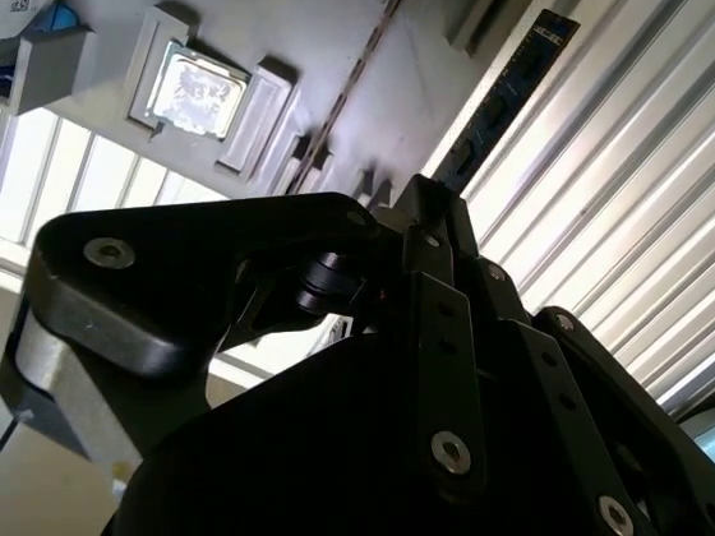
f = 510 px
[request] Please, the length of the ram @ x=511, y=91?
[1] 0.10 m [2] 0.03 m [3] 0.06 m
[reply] 3
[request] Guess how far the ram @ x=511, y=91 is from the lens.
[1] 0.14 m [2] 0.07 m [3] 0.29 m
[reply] 1
